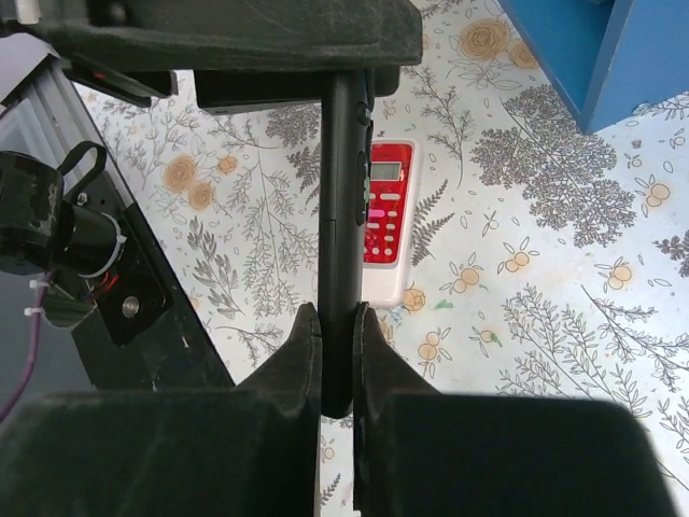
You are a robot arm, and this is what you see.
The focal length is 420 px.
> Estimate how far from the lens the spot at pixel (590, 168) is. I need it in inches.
11.4 in
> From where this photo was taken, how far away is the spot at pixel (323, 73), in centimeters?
12.2 cm
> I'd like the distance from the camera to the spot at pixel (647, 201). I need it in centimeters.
27.2 cm
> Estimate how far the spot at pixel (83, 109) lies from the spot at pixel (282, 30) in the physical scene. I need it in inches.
20.0 in
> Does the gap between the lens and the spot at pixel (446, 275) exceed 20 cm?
yes
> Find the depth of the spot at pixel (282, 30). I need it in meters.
0.103 m
